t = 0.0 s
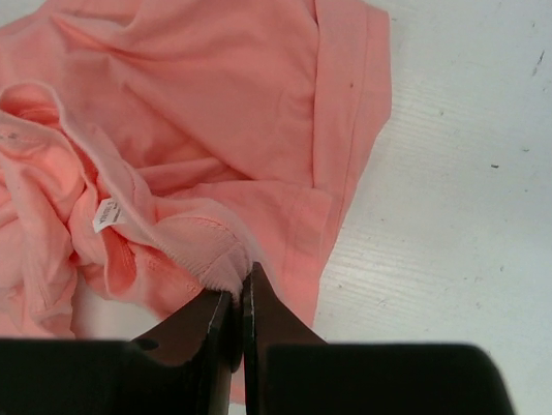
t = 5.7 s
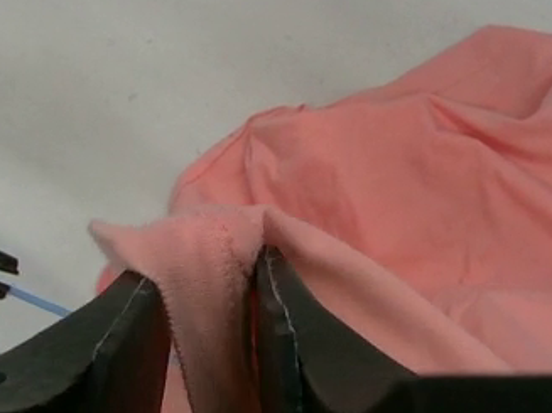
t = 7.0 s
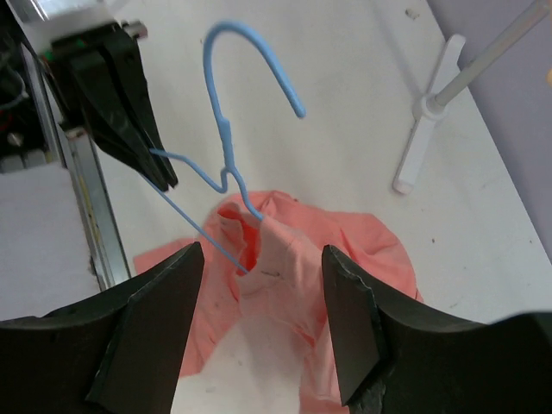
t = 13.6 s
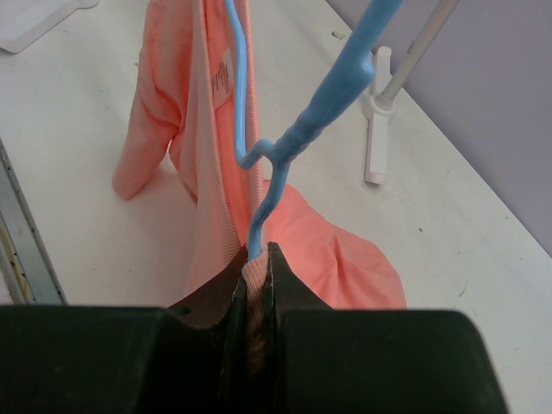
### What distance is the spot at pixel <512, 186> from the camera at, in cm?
62 cm

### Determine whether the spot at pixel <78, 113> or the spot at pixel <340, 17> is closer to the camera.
the spot at pixel <78, 113>

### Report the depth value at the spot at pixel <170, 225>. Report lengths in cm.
43 cm

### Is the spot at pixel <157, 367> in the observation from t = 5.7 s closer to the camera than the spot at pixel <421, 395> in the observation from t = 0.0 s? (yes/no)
no

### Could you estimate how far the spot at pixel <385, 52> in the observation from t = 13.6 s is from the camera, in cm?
71 cm

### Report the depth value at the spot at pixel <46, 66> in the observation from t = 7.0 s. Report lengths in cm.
23 cm

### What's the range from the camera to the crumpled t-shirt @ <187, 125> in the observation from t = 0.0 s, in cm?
27 cm

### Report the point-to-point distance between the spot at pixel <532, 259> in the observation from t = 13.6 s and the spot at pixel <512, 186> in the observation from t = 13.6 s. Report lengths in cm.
13 cm

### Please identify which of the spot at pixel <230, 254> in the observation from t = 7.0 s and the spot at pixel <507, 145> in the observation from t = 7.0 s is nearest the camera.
the spot at pixel <230, 254> in the observation from t = 7.0 s

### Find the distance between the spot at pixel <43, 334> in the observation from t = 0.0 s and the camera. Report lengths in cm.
28 cm

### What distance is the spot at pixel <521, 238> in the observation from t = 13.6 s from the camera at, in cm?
60 cm

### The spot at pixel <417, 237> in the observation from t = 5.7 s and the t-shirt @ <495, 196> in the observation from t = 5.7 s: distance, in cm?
5 cm

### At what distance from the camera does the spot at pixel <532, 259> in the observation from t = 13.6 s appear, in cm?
59 cm

